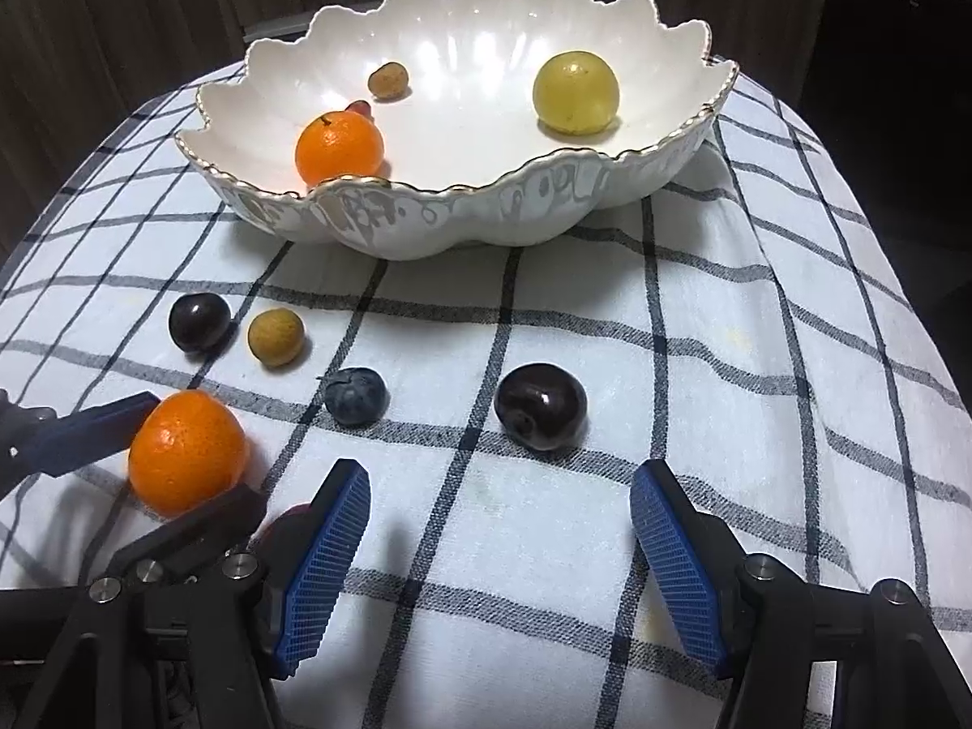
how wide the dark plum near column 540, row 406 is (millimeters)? 29
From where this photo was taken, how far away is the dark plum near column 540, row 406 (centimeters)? 14.6
